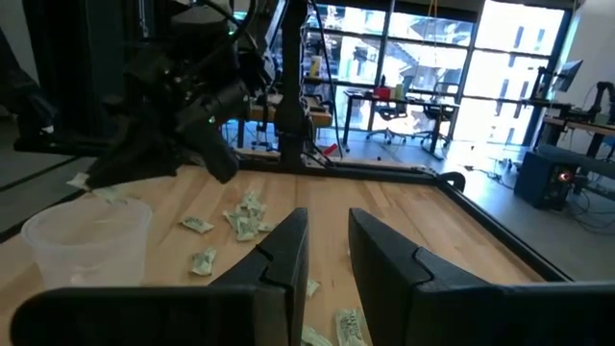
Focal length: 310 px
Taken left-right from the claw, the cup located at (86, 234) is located 0.252 meters left.
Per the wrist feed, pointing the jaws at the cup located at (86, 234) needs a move down.
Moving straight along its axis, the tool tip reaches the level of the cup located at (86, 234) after 0.201 meters.
